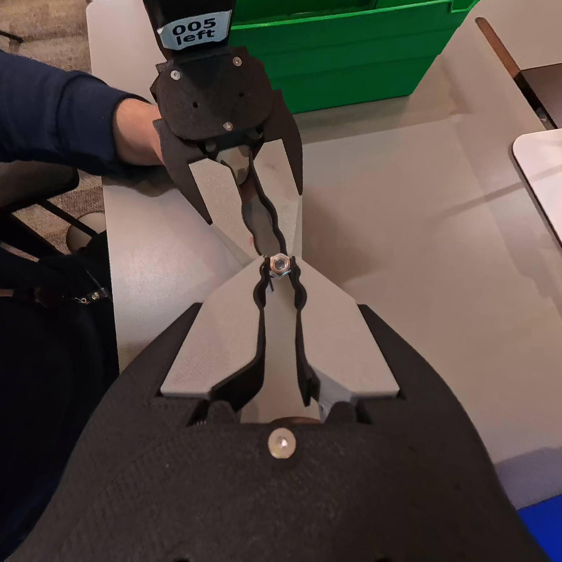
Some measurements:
the surface at (274, 184) vs the surface at (535, 468) nearer: The surface at (274, 184)
nearest pick (the surface at (492, 327), the surface at (203, 38)): The surface at (203, 38)
the surface at (434, 234) depth: 27.7 centimetres
the surface at (159, 230) depth: 26.6 centimetres
the surface at (535, 468) to the surface at (203, 38) straight line: 43.1 centimetres
the surface at (92, 248) distance from viewpoint: 43.1 centimetres
